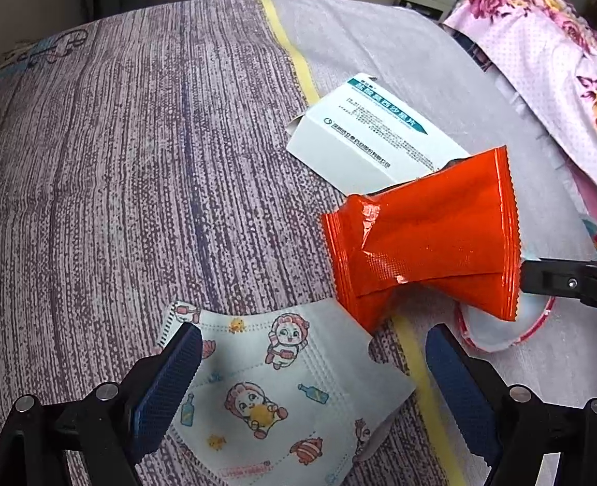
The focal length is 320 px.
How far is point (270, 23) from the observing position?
0.245 metres

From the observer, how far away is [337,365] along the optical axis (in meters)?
0.132

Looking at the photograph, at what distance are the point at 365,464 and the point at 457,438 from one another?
5.4cm

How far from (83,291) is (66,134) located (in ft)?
0.371

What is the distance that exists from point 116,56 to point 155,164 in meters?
0.131

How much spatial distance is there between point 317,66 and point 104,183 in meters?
0.175

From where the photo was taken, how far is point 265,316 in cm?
14.0

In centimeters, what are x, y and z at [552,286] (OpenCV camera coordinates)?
(12.9, 2.2, 12.3)

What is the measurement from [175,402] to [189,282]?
0.215 ft

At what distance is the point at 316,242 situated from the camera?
16.2 cm

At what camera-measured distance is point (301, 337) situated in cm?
13.6

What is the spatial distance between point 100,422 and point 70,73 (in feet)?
0.861

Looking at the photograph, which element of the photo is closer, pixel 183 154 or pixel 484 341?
pixel 484 341

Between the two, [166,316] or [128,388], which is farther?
[166,316]

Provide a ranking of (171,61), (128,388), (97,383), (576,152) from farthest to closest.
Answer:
(576,152) > (171,61) > (97,383) > (128,388)

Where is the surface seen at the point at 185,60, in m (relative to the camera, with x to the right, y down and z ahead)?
(-0.087, -0.137, 0.201)

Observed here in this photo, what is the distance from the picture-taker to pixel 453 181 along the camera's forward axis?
5.15 inches

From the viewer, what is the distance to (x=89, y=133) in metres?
0.165

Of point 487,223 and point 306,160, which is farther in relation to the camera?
point 306,160

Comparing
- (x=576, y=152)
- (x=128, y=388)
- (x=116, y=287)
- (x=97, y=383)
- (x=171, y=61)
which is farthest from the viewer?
(x=576, y=152)

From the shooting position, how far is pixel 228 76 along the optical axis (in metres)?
0.201

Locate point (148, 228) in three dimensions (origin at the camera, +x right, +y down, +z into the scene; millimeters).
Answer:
(-76, -7, 149)

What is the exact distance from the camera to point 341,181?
171 millimetres
